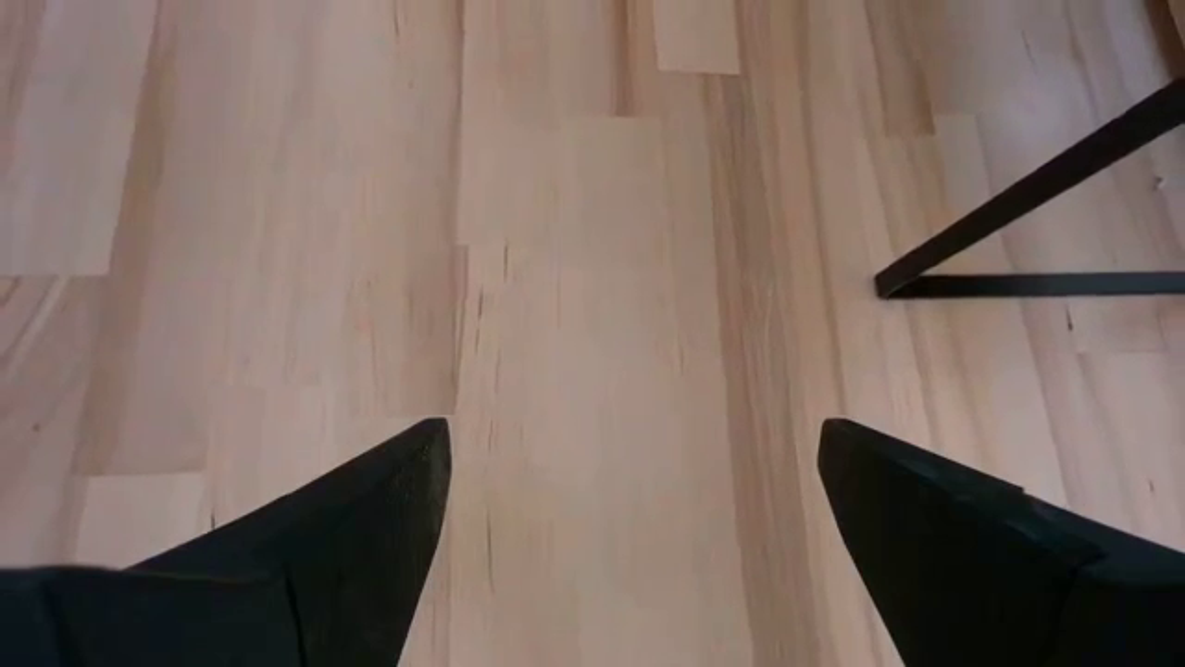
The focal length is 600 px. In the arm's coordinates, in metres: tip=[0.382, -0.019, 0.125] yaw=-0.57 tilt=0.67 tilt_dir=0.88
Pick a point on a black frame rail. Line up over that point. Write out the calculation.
Black frame rail: pixel (1154, 117)
Where the gripper would land: (584, 487)
Error right in the picture ≈ 0.129 m
Error up in the picture ≈ 0.082 m
Picture right, in the arm's axes = (cos(yaw), sin(yaw)) = (cos(-0.57), sin(-0.57)) = (0.842, -0.540)
Picture up, in the arm's axes = (-sin(yaw), cos(yaw)) = (0.540, 0.842)
Move = error right × picture right + error up × picture up = 0.129 × (0.842, -0.540) + 0.082 × (0.540, 0.842) = (0.153, -0.001) m
Goal = tip + move = (0.382, -0.019) + (0.153, -0.001) = (0.535, -0.020) m
Length of the move = √(0.153² + (-0.001)²) = 0.153 m
Already lined up (within 0.02 m)? 0.153 ≥ 0.02, so no
